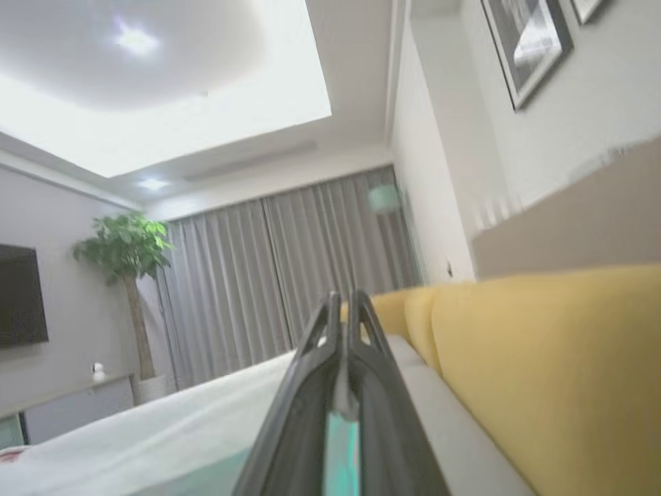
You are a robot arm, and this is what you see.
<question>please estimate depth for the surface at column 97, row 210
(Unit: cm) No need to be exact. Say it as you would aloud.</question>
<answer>three hundred thirty-four centimetres</answer>
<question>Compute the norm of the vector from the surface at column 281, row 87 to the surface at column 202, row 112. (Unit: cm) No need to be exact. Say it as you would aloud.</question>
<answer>sixty-six centimetres</answer>
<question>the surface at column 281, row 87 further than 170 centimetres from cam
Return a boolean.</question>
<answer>true</answer>
